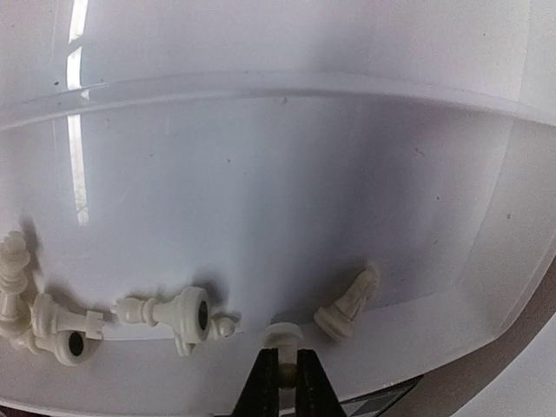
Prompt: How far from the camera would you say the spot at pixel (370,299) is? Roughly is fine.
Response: 5 in

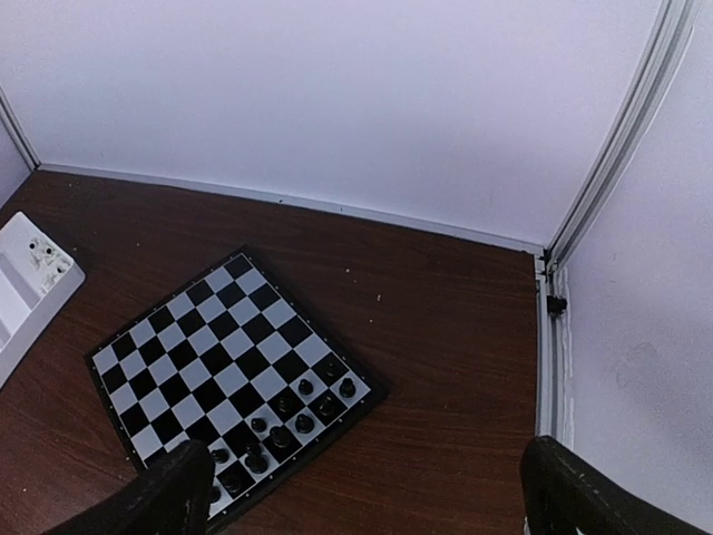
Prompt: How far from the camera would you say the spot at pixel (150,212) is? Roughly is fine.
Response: 22 in

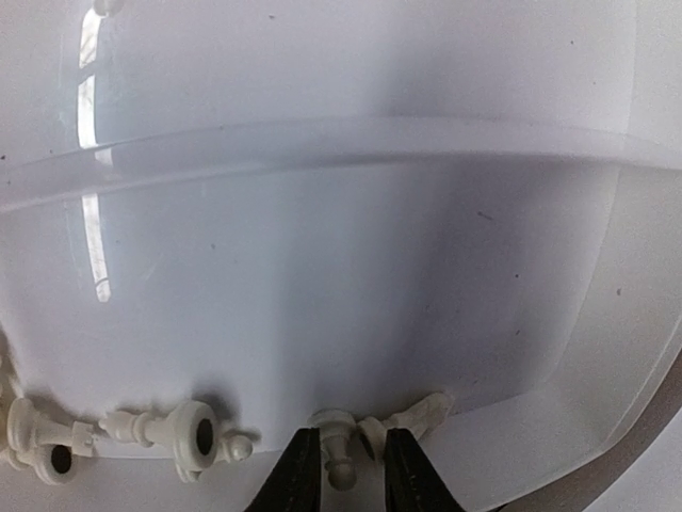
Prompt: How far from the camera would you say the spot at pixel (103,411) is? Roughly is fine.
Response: 3 in

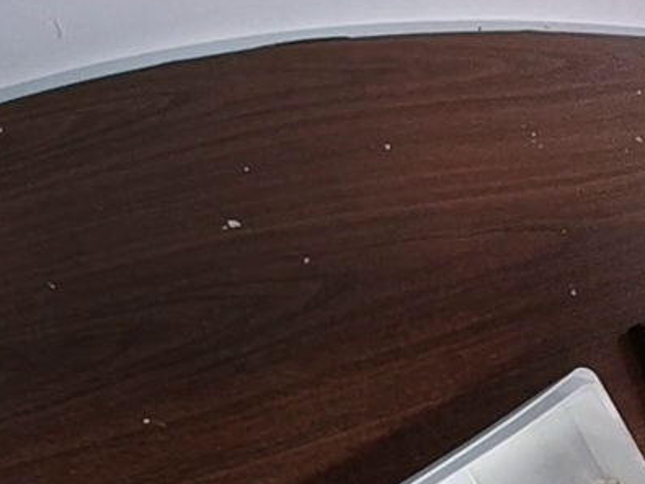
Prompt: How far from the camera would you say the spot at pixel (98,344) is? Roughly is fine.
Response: 12 in

